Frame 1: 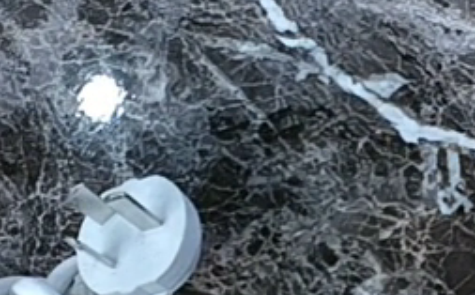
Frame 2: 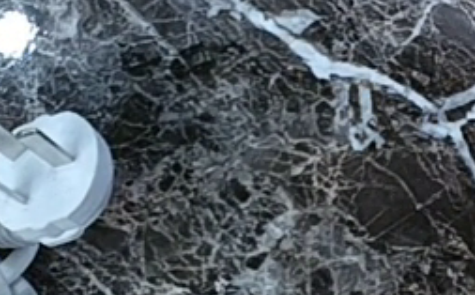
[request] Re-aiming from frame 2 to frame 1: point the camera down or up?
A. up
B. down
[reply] A
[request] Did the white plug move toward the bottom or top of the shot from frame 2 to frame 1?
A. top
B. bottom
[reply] B
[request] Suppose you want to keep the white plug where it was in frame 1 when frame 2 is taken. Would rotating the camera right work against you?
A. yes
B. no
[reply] A
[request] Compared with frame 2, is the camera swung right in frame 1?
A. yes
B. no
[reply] B
